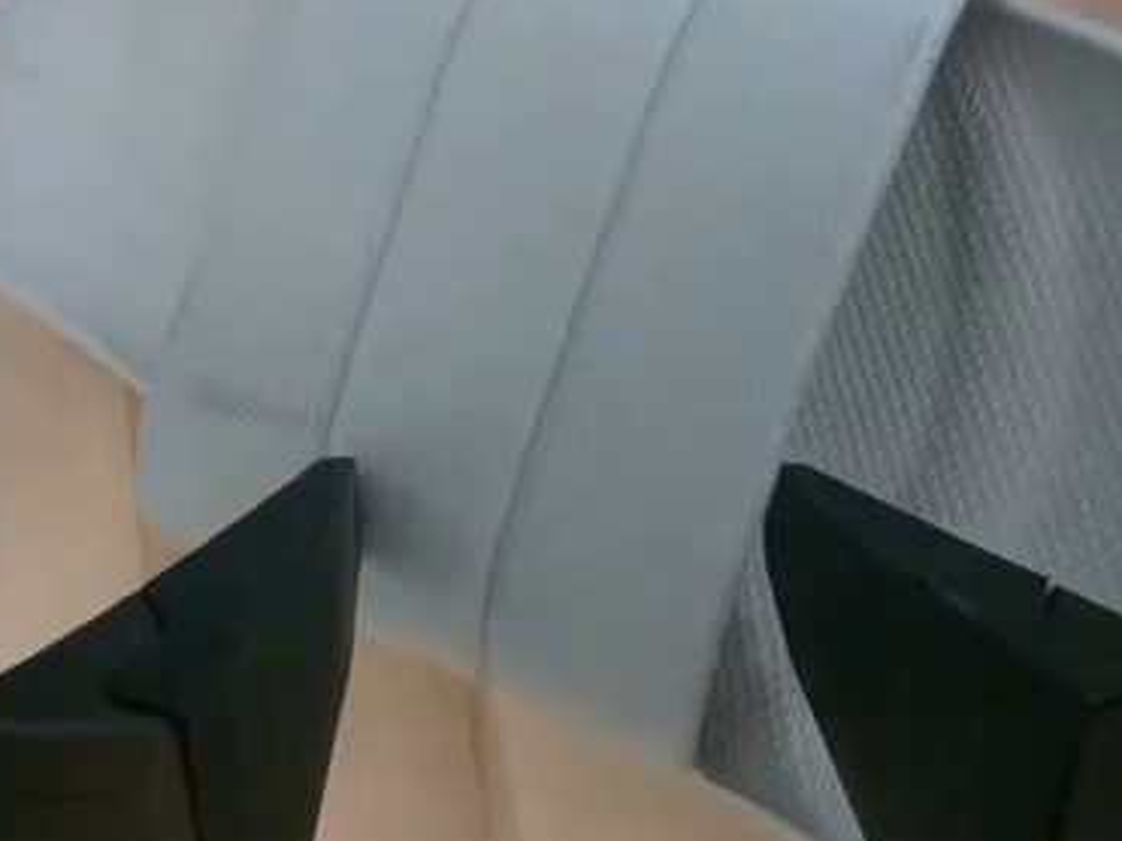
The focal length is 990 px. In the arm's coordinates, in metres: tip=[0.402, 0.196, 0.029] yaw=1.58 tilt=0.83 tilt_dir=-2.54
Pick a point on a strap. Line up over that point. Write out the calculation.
Strap: pixel (530, 558)
Spot straight below the gripper: (587, 503)
Gap right in the picture ≈ 0.000 m
Gap up in the picture ≈ -0.007 m
Picture right, in the arm's axes = (cos(yaw), sin(yaw)) = (cos(1.58), sin(1.58)) = (-0.009, 1.000)
Picture up, in the arm's axes = (-sin(yaw), cos(yaw)) = (-1.000, -0.009)
Move = gap right · picture right + gap up · picture up = 0.000 · (-0.009, 1.000) + (-0.007) · (-1.000, -0.009) = (0.007, 0.000) m
New position = tip + move = (0.402, 0.196) + (0.007, 0.000) = (0.409, 0.196) m
Length of the move = √(0.007² + 0.000²) = 0.007 m
Lined up to begin with (within 0.02 m)? 0.007 < 0.02, so yes
